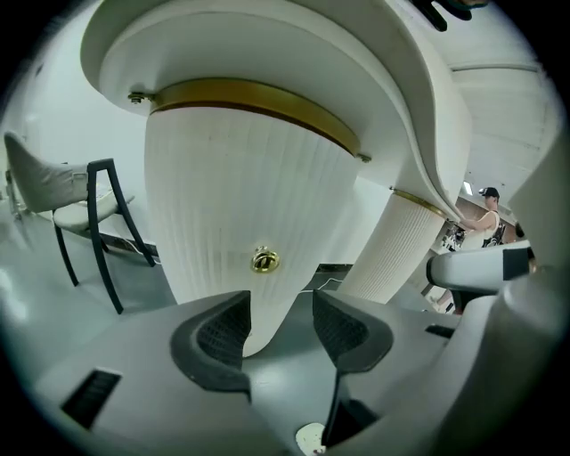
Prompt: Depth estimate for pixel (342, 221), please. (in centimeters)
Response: 83.9

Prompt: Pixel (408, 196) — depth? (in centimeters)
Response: 43.3

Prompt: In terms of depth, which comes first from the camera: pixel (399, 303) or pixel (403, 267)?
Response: pixel (403, 267)

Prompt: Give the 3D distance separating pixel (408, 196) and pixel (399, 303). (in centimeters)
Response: 99.4

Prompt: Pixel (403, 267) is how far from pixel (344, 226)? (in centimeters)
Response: 44.3

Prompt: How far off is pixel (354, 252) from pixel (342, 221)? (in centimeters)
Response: 34.0

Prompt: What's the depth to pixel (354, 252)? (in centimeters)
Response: 99.7

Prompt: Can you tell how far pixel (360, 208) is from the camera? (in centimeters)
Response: 81.5

